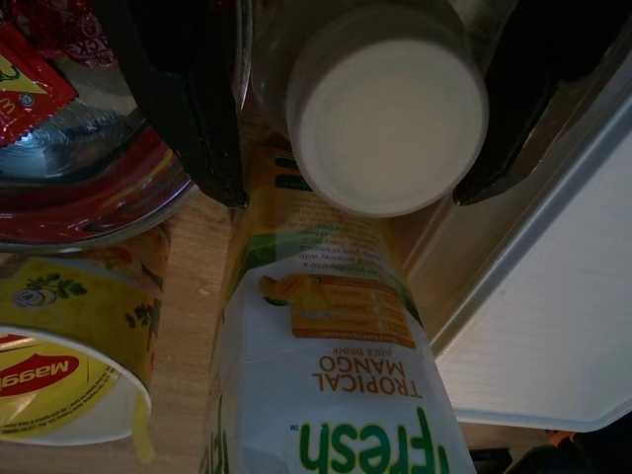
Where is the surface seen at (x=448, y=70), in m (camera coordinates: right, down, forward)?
(0.023, -0.031, 0.068)

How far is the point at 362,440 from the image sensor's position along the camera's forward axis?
0.09 m

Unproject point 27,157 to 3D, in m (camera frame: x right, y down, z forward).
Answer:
(-0.109, -0.033, 0.146)

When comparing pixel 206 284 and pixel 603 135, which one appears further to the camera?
pixel 206 284

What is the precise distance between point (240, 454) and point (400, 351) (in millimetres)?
51

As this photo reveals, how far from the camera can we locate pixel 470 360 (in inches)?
7.16

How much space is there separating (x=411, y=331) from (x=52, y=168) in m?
0.14

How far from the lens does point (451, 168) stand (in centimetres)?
8.1

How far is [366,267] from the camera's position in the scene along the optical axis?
13.5 centimetres

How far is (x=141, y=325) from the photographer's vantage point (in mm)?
176

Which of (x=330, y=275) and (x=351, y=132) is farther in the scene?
(x=330, y=275)

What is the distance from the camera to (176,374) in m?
0.32

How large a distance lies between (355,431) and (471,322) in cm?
8.9

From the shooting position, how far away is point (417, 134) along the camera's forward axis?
2.98 inches

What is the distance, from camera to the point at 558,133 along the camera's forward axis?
0.07 meters

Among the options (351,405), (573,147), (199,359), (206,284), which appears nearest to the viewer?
(351,405)

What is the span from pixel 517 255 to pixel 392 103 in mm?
95

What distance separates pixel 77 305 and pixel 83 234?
0.03 m

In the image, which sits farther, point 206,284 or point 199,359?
point 199,359

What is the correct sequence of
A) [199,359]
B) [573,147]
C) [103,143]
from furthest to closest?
[199,359] → [103,143] → [573,147]

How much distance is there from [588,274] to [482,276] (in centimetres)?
3.8

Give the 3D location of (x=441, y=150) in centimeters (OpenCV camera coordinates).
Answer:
(2.5, -1.9, 7.8)

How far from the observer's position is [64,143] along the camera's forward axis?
147 mm
